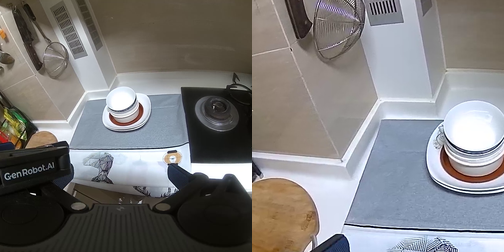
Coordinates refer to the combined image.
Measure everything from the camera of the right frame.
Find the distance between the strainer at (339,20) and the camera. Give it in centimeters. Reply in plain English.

The estimated depth of the strainer at (339,20) from the camera is 52.8 centimeters.

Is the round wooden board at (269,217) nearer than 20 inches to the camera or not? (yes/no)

No

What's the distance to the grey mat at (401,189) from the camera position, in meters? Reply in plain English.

Seen from the camera, the grey mat at (401,189) lies at a depth of 0.599 meters.

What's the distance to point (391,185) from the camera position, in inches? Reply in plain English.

Relative to the camera, point (391,185) sits at a depth of 24.2 inches.

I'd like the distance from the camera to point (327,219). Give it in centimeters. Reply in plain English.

Point (327,219) lies at roughly 59.7 centimeters from the camera.

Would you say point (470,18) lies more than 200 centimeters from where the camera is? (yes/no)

No

